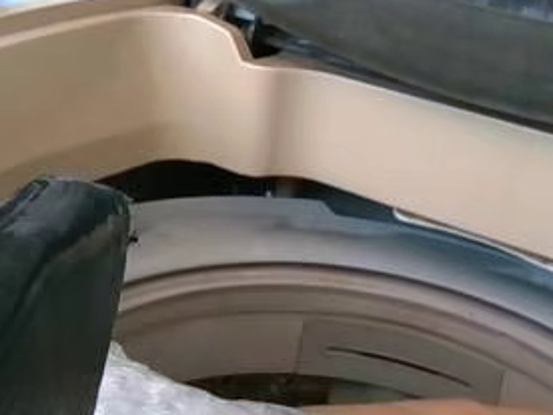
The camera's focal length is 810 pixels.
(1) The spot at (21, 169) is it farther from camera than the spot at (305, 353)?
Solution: no
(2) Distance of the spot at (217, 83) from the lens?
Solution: ~18.3 in
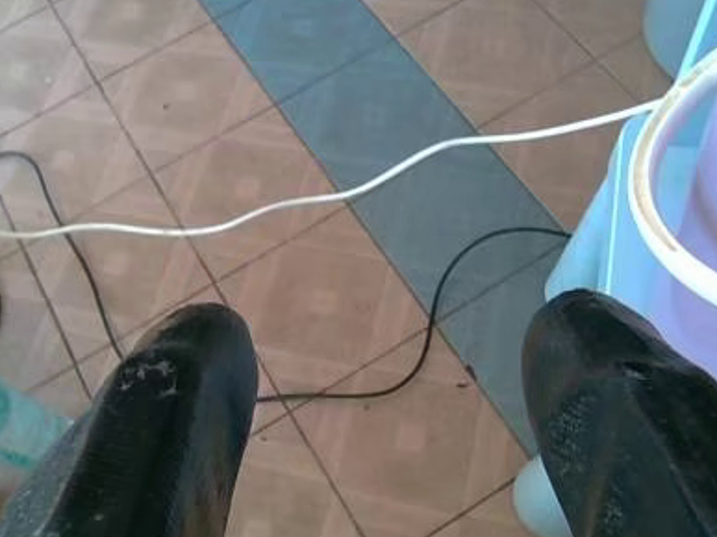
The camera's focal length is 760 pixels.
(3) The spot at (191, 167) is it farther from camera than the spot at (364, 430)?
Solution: yes
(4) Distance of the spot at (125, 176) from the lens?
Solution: ~38.7 in
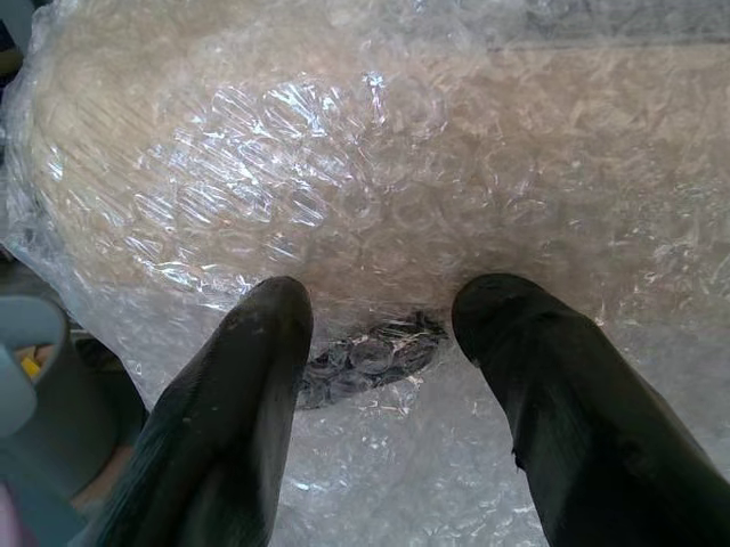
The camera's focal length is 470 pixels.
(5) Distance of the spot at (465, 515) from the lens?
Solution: ~5.3 in
